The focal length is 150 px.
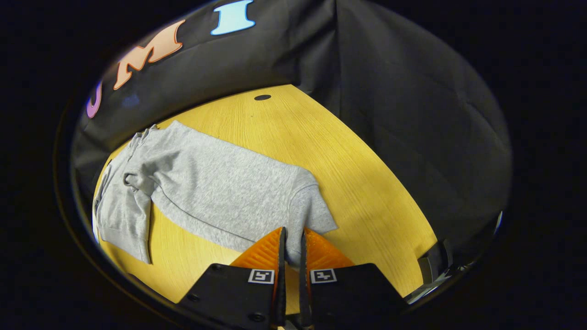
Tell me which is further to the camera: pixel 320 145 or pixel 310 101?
pixel 310 101

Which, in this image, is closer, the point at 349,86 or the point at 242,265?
the point at 242,265

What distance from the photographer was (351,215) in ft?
0.527

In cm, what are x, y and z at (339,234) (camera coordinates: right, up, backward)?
(5.1, -8.4, -14.5)

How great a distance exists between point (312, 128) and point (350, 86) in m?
0.468

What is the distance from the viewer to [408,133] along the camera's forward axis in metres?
0.390

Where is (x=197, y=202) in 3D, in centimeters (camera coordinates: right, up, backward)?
(-13.0, -5.2, -16.3)

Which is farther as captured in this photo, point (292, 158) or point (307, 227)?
point (292, 158)

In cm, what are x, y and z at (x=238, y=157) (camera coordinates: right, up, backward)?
(-8.7, 1.9, -22.0)

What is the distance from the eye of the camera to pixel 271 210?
0.165m

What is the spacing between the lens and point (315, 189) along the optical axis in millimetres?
169

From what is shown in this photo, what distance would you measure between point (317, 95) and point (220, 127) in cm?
50.6

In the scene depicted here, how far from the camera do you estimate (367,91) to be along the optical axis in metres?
0.481

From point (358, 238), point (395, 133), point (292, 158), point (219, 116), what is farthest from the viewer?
point (395, 133)

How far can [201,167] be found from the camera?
205 mm

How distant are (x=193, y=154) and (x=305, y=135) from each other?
0.215m

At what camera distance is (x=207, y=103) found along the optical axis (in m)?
0.457

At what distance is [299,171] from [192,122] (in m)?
0.396

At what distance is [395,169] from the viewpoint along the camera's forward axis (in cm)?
50.8

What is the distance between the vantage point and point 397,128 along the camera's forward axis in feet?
1.416

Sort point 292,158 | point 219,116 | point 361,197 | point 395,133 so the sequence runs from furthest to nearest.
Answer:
1. point 395,133
2. point 219,116
3. point 292,158
4. point 361,197

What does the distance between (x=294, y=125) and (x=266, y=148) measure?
0.312 ft

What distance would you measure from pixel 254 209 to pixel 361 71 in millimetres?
675
